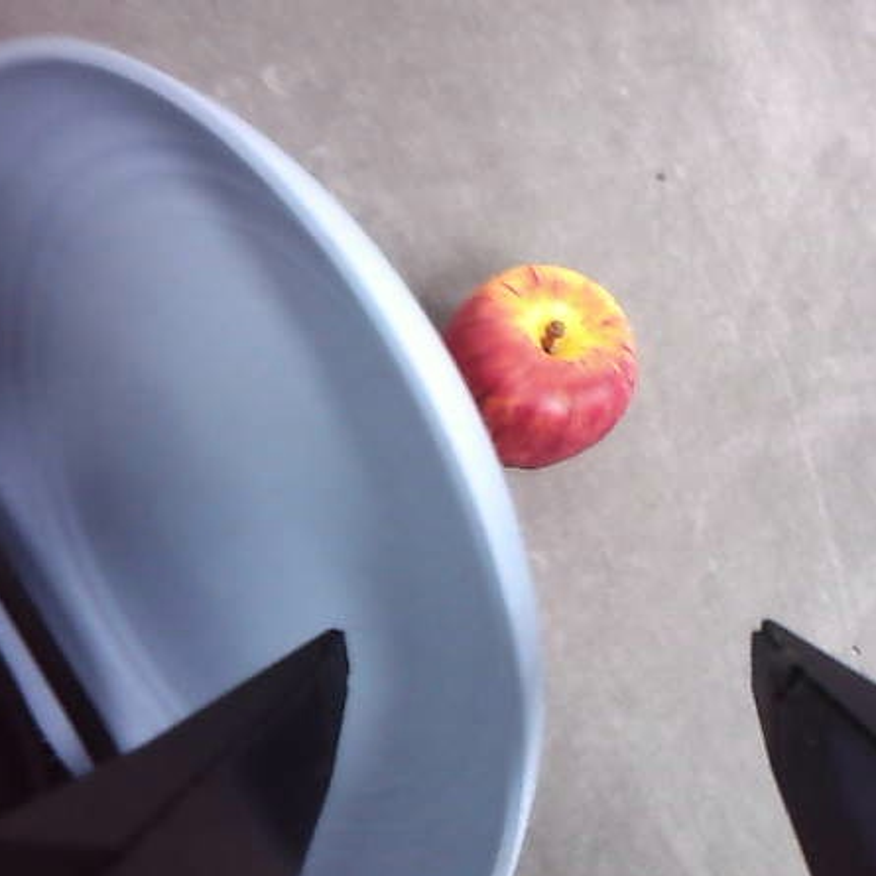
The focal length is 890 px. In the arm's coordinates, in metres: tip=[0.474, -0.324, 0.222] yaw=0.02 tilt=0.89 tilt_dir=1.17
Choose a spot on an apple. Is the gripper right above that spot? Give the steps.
Apple: pixel (540, 363)
Going straight down, the gripper lands at: (368, 765)
Error right in the image ~ 0.064 m
Error up in the image ~ 0.146 m
Image right, in the arm's axes = (cos(yaw), sin(yaw)) = (cos(0.02), sin(0.02)) = (1.000, 0.020)
Image up, in the arm's axes = (-sin(yaw), cos(yaw)) = (-0.020, 1.000)
Move = error right * image right + error up * image up = 0.064 * (1.000, 0.020) + 0.146 * (-0.020, 1.000) = (0.061, 0.147) m
Goal = tip + move = (0.474, -0.324) + (0.061, 0.147) = (0.535, -0.177) m
Length of the move = sqrt(0.061**2 + 0.147**2) = 0.159 m
Lined up (within 0.02 m)? 0.159 >= 0.02, so no
